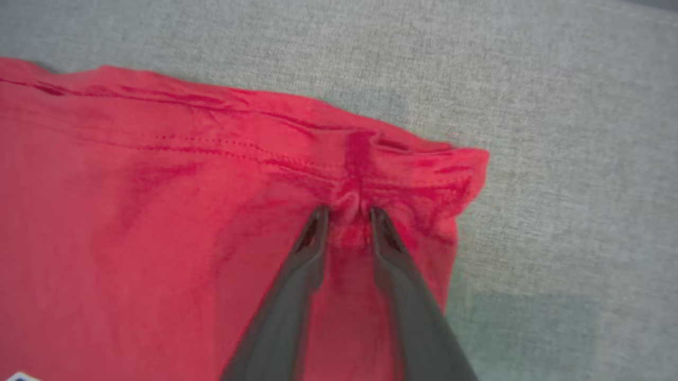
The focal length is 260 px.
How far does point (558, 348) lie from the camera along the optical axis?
0.088m

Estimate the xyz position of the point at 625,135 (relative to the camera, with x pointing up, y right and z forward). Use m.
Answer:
(0.019, 0.104, 0.089)

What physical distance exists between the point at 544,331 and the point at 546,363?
0.012 metres

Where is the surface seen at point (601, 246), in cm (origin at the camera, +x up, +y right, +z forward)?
(-2.0, 9.2, 8.7)

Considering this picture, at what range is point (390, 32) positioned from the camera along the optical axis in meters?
0.102

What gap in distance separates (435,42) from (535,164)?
0.196ft

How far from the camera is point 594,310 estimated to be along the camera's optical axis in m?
0.086

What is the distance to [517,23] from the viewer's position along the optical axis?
0.314 ft

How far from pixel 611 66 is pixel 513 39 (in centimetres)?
3.8

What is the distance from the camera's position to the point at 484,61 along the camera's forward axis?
97mm

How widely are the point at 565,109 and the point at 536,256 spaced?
0.055 metres

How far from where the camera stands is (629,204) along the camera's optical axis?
87 mm

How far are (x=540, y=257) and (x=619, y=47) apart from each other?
85 mm

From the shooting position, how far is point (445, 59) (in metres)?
0.100

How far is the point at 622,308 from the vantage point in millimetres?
84

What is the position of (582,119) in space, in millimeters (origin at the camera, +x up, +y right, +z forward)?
(25, 89, 92)

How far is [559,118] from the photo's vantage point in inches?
3.65

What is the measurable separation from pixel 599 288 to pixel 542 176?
43 mm
